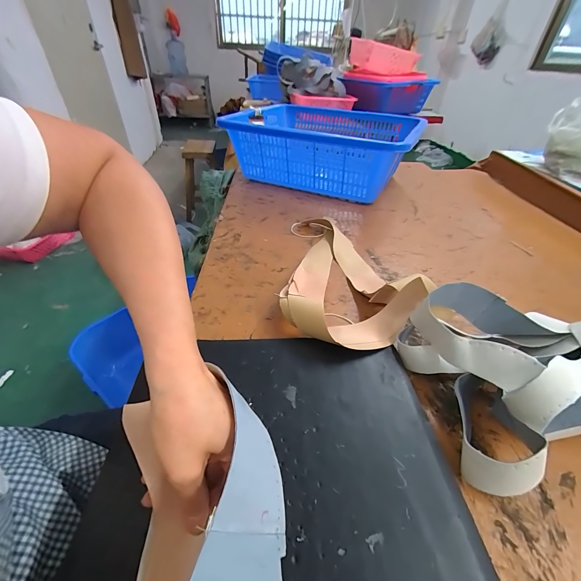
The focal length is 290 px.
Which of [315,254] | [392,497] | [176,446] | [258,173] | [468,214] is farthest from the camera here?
[258,173]

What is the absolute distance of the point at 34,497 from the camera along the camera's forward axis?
0.284 m

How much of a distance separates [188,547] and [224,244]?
478mm

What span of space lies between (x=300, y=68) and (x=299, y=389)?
1807 mm

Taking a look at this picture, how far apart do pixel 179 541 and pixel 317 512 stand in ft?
0.351

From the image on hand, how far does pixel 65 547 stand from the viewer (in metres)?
0.277

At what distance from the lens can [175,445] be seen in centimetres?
19.7

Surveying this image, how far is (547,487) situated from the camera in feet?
0.891

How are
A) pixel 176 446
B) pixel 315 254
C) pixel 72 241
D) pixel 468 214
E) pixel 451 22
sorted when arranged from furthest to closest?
pixel 451 22 → pixel 72 241 → pixel 468 214 → pixel 315 254 → pixel 176 446

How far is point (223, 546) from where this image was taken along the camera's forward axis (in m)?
0.164

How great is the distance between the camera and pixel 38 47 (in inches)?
53.95

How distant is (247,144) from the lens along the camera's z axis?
778 millimetres

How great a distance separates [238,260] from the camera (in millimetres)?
550

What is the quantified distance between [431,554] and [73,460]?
38.2cm

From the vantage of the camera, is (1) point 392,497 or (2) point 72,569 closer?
(1) point 392,497

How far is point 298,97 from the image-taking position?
148.5 centimetres

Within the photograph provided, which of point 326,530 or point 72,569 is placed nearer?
point 326,530

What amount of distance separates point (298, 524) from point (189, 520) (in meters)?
0.084

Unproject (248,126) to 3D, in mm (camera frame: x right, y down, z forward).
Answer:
(-105, -404, 712)

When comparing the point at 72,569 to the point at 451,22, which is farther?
the point at 451,22

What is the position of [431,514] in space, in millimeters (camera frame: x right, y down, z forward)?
(117, 186, 239)

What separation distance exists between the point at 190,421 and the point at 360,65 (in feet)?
6.034

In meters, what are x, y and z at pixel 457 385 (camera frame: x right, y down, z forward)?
(0.179, 0.102, 0.309)
